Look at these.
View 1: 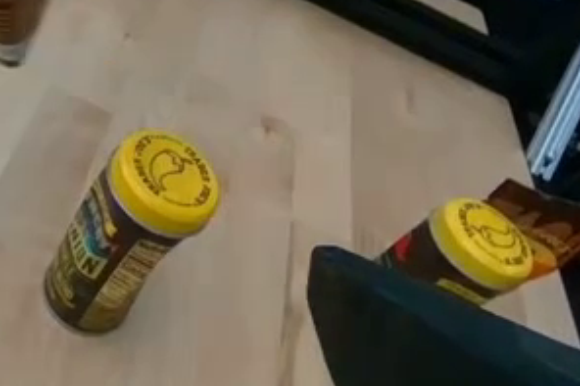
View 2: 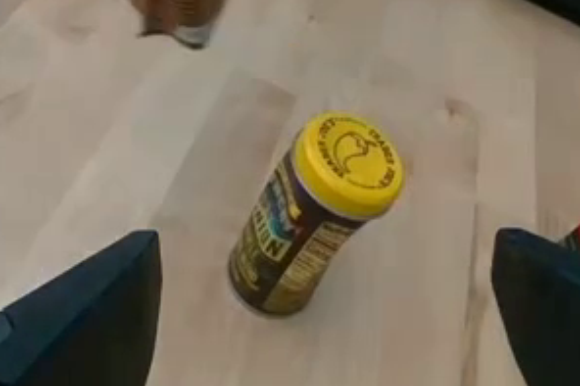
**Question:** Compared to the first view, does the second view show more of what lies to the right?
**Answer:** no

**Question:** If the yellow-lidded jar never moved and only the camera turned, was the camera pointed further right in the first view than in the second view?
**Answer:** yes

